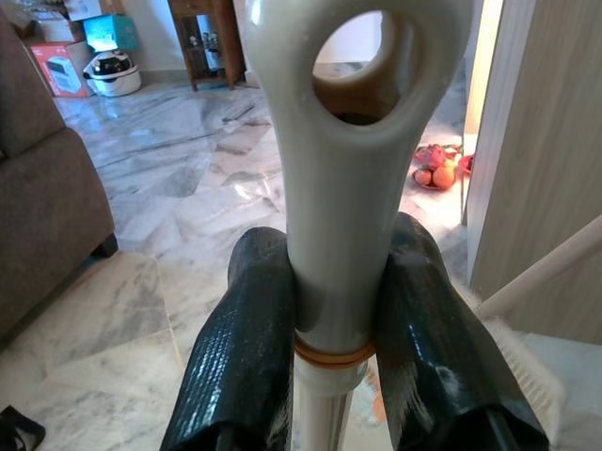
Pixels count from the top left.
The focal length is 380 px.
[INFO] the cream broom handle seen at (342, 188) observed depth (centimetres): 6.2
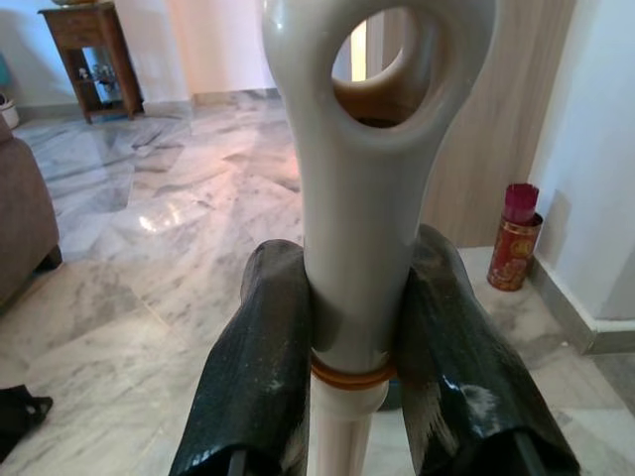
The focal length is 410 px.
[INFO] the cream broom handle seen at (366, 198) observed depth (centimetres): 6.4
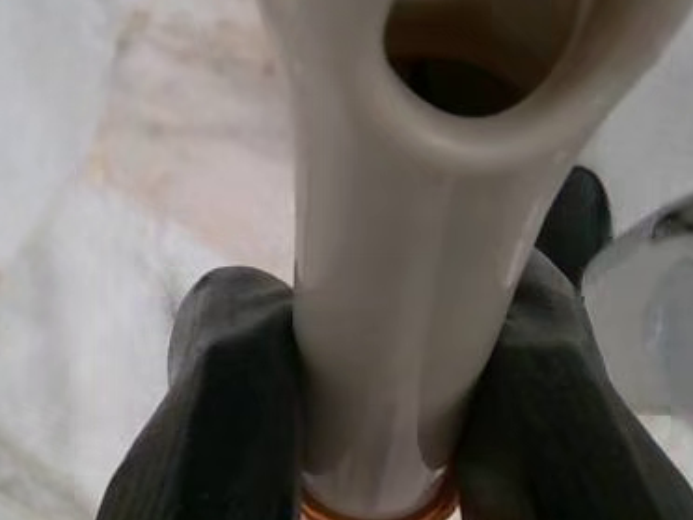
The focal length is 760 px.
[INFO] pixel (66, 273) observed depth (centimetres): 71.8
